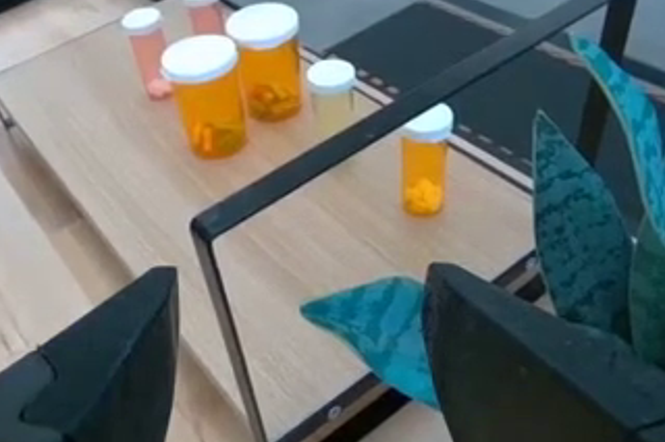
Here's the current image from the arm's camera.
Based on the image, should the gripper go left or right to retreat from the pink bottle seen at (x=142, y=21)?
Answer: Right
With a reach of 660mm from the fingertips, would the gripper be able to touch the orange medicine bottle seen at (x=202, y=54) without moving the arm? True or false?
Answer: True
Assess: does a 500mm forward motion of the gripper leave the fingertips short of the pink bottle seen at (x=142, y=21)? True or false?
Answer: False
